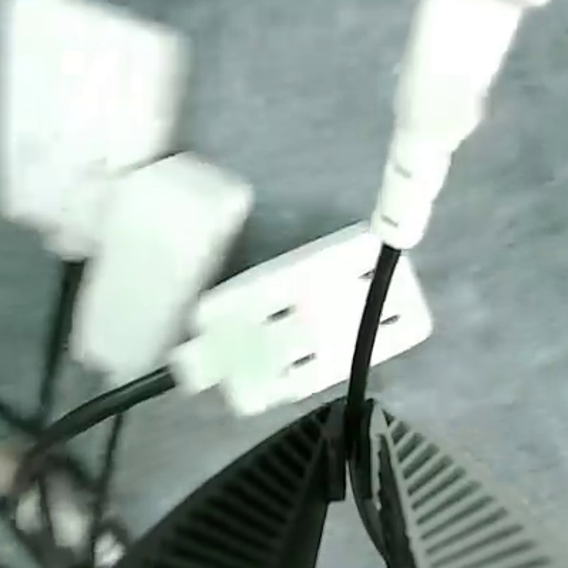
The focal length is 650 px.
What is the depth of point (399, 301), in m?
0.14
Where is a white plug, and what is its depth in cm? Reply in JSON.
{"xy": [178, 209], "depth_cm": 13.4}
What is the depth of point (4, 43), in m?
0.13
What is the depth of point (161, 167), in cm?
13.1
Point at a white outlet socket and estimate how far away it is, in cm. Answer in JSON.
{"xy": [90, 76], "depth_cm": 12.8}
